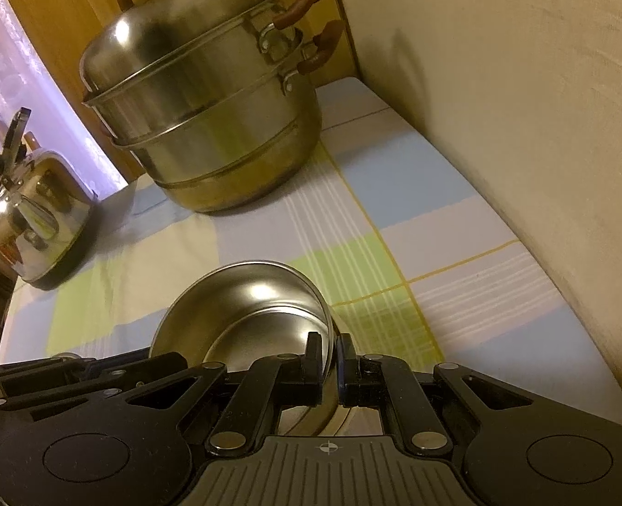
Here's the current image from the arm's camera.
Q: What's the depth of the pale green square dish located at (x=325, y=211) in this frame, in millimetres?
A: The camera can't see the pale green square dish from here.
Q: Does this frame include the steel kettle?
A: yes
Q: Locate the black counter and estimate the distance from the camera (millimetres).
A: I'd need a view that shows the black counter, and this one doesn't.
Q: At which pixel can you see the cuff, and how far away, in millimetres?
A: The camera can't see the cuff from here.
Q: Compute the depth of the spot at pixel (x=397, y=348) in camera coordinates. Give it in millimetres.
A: 259 mm
